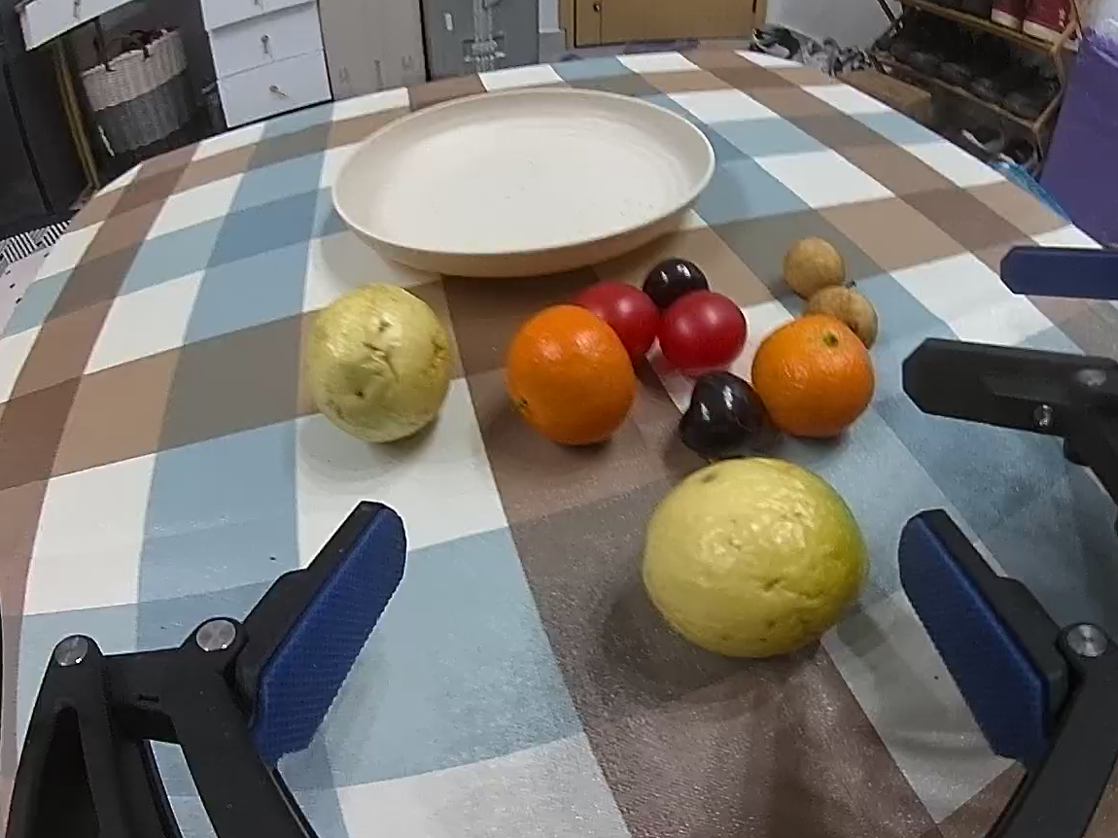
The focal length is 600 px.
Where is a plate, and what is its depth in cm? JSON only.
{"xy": [544, 181], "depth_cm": 31.7}
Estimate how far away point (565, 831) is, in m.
0.10
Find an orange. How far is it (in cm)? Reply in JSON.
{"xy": [566, 369], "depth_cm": 16.8}
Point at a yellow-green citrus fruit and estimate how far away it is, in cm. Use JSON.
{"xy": [754, 549], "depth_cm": 11.9}
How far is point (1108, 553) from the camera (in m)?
0.15
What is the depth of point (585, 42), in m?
2.19
